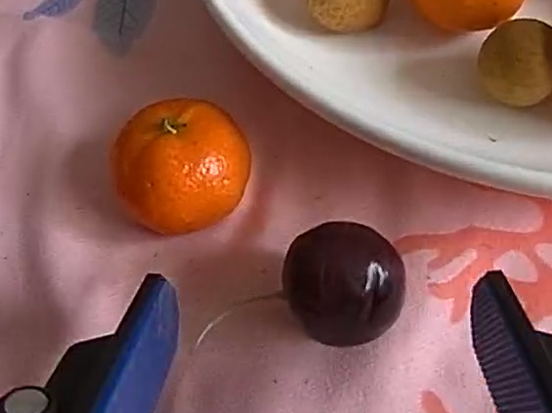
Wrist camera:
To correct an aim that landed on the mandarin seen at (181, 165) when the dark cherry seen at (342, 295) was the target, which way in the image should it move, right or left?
Right.
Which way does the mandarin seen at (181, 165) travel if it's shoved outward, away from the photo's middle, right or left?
Left.
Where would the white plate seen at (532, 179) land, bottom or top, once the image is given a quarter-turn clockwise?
Bottom.
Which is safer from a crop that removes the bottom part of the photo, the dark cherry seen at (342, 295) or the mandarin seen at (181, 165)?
The mandarin.
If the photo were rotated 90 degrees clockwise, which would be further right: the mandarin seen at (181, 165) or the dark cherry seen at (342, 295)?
The mandarin.
